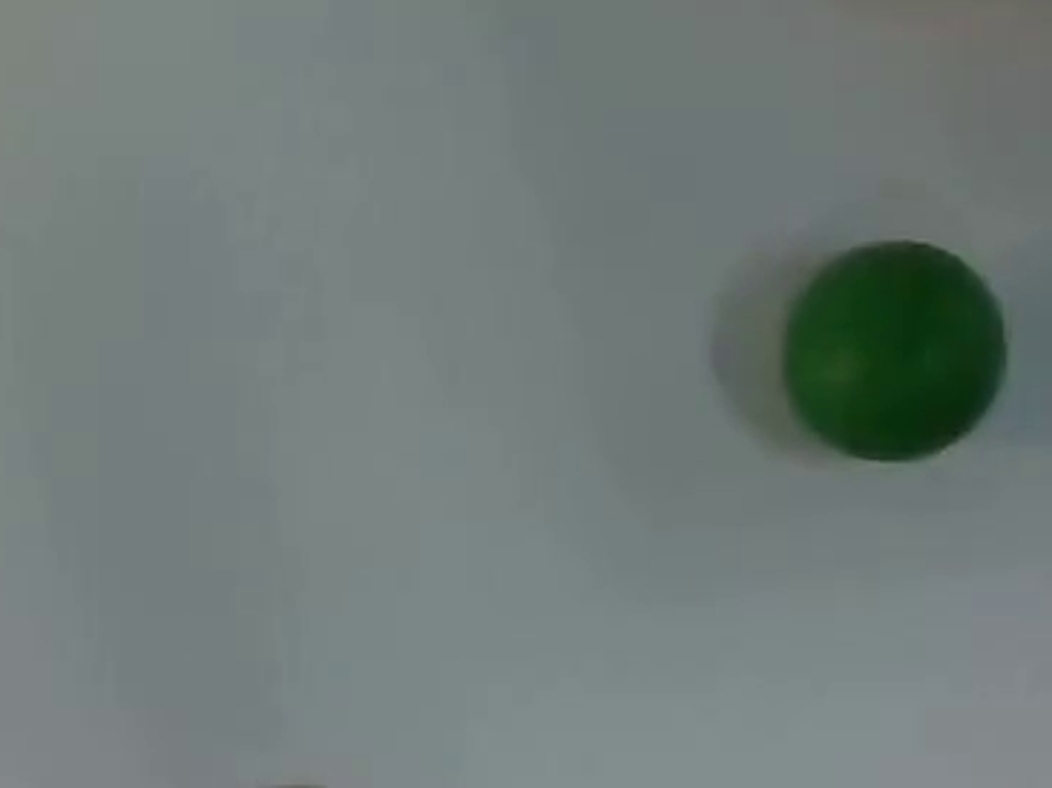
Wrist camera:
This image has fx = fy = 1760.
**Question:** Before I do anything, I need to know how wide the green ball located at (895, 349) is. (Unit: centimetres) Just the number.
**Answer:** 4.3

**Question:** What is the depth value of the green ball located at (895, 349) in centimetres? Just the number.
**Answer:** 34.6

